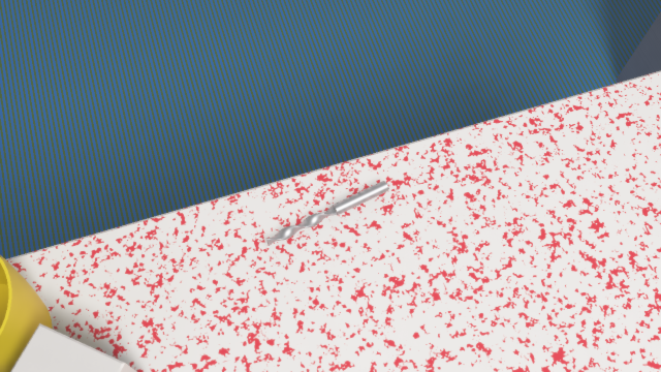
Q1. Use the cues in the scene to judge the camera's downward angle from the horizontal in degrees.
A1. Around 65°.

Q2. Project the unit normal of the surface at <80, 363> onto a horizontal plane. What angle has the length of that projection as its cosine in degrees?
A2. Around 90°.

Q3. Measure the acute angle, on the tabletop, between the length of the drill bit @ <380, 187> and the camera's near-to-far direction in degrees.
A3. Around 62°.

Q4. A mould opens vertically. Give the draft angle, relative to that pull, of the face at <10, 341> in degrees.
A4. Around 2°.

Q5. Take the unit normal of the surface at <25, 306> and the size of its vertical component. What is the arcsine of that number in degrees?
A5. Around 2°.

